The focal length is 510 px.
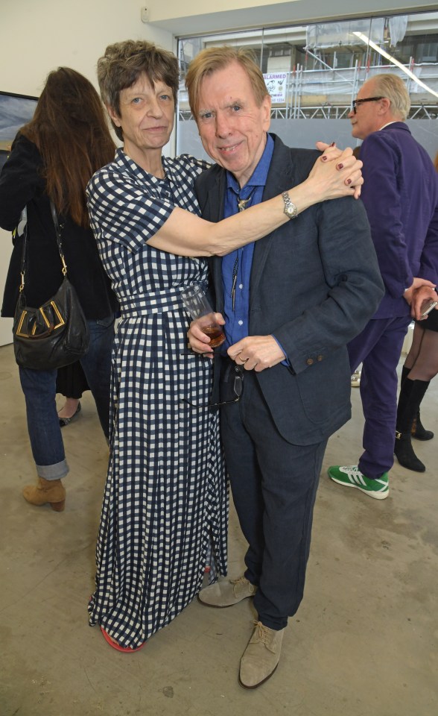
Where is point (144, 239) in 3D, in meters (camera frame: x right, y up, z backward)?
(-0.20, 0.31, -1.33)

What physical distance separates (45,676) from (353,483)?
1.67 meters

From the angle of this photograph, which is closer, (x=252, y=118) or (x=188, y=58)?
(x=252, y=118)

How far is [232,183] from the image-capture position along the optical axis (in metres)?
1.41

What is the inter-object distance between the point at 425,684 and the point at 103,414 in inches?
61.0

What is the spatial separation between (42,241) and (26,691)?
1549mm

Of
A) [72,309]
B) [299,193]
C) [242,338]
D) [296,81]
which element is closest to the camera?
[299,193]

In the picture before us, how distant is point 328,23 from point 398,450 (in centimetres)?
414

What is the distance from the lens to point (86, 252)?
2.03 meters

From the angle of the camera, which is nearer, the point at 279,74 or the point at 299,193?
the point at 299,193

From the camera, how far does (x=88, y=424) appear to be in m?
3.25

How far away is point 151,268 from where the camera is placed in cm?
143

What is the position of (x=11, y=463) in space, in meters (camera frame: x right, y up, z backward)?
(-1.13, -0.57, -2.78)

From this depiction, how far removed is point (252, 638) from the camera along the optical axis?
168cm

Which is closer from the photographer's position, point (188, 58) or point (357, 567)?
point (357, 567)

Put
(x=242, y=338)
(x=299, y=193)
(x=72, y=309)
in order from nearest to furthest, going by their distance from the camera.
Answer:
(x=299, y=193) → (x=242, y=338) → (x=72, y=309)

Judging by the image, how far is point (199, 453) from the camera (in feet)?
5.35

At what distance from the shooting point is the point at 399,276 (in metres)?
2.23

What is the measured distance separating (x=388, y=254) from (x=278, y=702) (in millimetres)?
1716

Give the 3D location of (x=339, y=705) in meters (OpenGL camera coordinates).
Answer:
(0.36, -1.04, -1.53)

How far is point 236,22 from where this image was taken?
5004 mm

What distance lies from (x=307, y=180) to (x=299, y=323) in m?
0.34

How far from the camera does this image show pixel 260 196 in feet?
4.46
